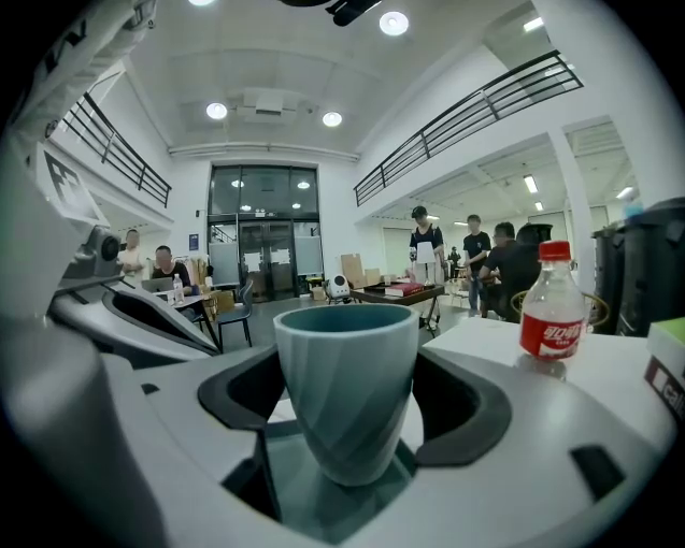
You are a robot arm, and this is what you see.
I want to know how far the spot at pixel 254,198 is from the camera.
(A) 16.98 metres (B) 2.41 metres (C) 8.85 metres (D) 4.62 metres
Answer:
D
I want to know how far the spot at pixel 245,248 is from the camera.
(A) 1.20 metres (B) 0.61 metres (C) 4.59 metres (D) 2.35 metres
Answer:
C
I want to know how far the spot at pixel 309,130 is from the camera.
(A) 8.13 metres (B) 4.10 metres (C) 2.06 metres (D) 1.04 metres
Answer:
B
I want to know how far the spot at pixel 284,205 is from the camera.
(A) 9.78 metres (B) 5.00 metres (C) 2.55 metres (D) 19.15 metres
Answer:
B
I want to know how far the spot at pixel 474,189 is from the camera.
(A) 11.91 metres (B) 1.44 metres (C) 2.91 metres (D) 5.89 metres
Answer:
C
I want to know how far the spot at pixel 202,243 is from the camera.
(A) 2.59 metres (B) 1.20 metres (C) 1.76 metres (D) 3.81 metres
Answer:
D
